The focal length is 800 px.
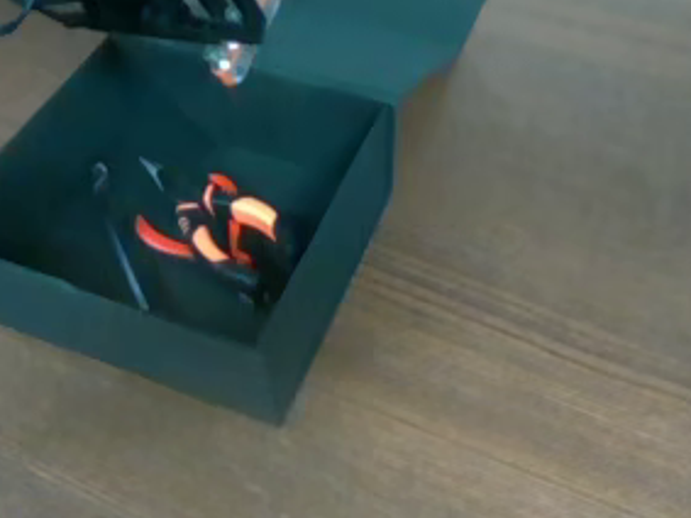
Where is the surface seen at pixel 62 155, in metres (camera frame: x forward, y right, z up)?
(0.499, -0.178, 0.066)

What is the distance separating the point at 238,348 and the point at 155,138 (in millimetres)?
235

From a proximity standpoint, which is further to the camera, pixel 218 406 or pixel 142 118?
pixel 142 118

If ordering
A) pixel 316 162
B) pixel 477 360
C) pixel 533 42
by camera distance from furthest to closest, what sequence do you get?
pixel 533 42
pixel 316 162
pixel 477 360

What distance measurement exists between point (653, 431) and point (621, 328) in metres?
0.064

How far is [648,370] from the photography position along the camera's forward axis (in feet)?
1.474

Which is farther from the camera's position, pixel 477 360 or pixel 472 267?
pixel 472 267

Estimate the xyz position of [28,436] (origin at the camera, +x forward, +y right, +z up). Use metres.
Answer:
(0.436, -0.169, -0.094)

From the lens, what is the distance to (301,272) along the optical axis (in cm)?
39.3

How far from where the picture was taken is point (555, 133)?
1.845 ft

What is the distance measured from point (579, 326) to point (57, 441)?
0.979 feet

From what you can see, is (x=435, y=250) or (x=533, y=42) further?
(x=533, y=42)

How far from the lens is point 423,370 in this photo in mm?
453

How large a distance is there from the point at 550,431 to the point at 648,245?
5.85 inches

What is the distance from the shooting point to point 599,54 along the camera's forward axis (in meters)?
0.611

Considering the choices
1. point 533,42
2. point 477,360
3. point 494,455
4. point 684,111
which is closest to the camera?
point 494,455

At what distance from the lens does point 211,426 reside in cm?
43.6

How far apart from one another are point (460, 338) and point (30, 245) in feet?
0.886

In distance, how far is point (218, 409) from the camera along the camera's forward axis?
442 millimetres

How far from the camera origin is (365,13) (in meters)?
0.649

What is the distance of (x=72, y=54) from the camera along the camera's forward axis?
0.624 meters

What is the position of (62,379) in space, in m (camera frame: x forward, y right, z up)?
(0.455, -0.158, -0.067)

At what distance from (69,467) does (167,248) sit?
0.137 meters
